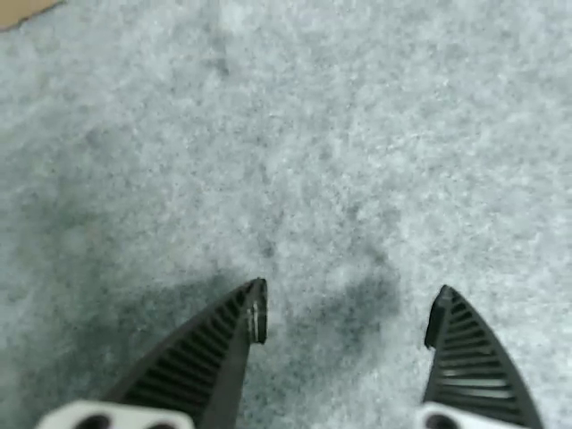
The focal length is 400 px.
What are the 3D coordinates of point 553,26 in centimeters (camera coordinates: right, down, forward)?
(9.9, -7.2, 15.4)

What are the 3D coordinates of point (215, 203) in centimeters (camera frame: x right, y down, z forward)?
(-3.1, -0.4, 15.3)

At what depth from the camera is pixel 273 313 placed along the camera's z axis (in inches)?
5.60

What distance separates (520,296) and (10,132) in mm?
206

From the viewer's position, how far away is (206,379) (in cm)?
8.6

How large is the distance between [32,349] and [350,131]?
0.465 ft

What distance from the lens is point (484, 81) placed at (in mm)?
153

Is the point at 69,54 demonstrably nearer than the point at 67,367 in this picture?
No

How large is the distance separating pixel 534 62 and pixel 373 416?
0.140 m

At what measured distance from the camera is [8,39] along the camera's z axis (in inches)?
6.99

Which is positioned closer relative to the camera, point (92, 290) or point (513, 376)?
point (513, 376)

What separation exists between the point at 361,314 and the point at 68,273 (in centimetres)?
10.9

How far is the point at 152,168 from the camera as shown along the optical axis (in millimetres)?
158

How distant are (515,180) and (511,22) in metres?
0.063

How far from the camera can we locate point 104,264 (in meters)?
0.151

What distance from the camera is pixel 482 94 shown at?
152 millimetres

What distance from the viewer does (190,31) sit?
6.68 inches

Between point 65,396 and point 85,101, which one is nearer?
point 65,396

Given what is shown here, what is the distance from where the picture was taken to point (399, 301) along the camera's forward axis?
14.0 centimetres

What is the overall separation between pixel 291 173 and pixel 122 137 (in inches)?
2.76

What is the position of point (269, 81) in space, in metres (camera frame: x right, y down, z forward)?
(-0.011, -0.053, 0.162)

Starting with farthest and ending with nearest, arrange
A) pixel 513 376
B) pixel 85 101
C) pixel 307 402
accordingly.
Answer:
1. pixel 85 101
2. pixel 307 402
3. pixel 513 376

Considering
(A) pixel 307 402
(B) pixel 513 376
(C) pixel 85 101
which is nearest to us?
(B) pixel 513 376
